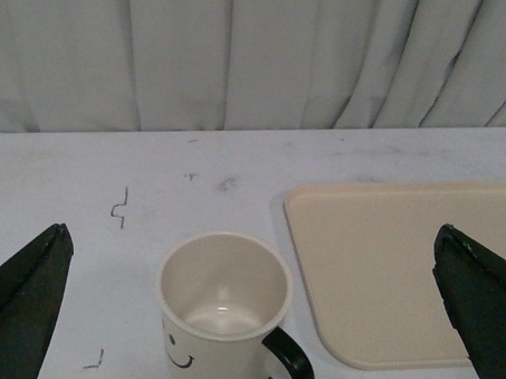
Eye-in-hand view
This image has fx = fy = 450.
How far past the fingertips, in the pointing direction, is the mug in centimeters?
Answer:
18.5cm.
